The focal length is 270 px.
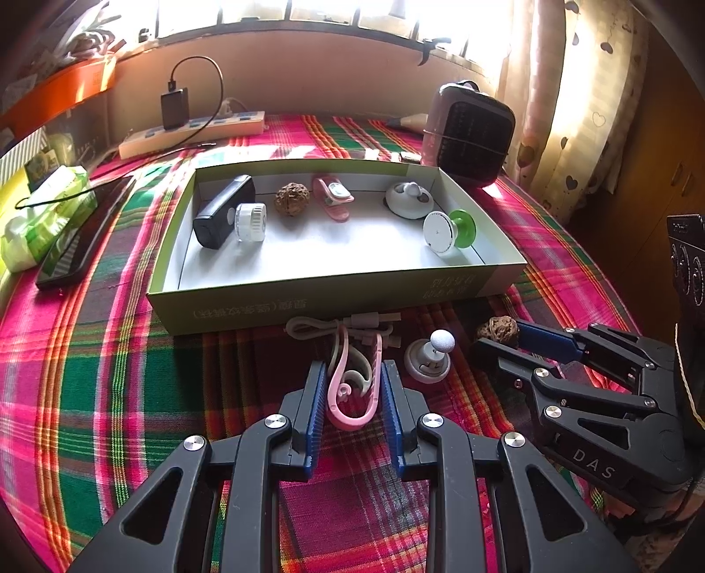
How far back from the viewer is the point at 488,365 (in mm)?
134

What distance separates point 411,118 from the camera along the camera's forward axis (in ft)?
1.47

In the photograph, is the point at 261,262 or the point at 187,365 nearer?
the point at 187,365

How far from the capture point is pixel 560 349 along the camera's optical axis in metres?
0.13

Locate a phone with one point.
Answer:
(84, 238)

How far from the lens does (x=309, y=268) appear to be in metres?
0.18

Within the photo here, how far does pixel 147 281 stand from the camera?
0.485 ft

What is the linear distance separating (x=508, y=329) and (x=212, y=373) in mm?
164

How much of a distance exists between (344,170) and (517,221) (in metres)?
0.23

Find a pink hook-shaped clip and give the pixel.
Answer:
(352, 423)

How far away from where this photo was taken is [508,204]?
32.8 centimetres

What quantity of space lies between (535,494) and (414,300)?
0.418ft

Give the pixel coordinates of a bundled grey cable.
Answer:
(339,326)

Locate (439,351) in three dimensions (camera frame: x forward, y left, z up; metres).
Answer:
(0.123, -0.042, -0.025)

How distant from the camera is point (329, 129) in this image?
0.40 meters

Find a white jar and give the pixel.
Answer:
(251,223)

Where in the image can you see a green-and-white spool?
(450,232)

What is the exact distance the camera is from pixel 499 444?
0.213ft

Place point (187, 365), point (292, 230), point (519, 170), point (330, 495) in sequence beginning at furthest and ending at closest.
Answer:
point (519, 170) → point (292, 230) → point (187, 365) → point (330, 495)

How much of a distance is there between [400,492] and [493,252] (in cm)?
18.8

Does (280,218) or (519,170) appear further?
(519,170)

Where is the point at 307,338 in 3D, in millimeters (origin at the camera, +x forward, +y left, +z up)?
(141, 24, -21)

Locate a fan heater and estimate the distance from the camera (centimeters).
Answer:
(469, 132), 25.9 centimeters
